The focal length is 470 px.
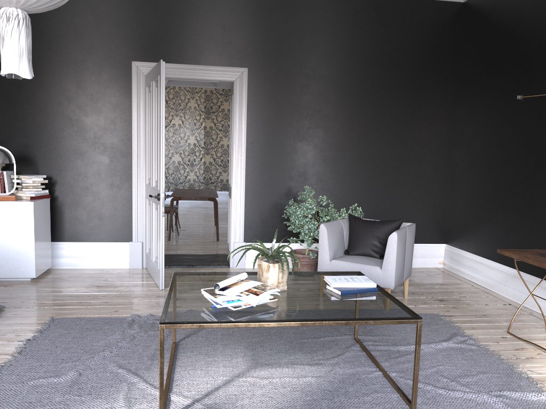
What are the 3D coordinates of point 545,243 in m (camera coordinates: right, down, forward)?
(2.67, 0.29, 4.63)

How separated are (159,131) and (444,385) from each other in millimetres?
3539

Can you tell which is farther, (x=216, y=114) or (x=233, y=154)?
(x=216, y=114)

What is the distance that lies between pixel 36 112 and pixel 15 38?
3.19 metres

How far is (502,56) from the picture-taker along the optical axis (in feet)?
17.5

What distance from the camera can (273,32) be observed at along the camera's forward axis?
19.2 ft

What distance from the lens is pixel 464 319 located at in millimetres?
4390

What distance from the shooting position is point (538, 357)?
11.7ft

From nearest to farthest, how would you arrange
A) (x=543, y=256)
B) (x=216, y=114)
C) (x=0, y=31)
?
(x=0, y=31) < (x=543, y=256) < (x=216, y=114)

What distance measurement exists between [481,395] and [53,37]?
222 inches

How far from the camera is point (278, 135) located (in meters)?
6.03

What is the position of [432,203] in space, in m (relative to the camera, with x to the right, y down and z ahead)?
(2.17, -0.14, 6.43)

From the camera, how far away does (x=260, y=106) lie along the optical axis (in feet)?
19.5

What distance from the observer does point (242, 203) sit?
6.04m

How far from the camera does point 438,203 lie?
645 cm

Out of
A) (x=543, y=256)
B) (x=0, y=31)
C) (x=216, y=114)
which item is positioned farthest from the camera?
(x=216, y=114)

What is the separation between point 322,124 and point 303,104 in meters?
0.36

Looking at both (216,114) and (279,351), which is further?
(216,114)

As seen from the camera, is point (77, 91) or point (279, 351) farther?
point (77, 91)

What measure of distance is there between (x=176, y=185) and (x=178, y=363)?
448 inches

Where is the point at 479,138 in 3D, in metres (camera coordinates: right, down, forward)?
(2.52, -0.93, 5.77)

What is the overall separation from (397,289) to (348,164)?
1791 mm

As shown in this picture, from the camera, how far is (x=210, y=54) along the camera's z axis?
579 cm
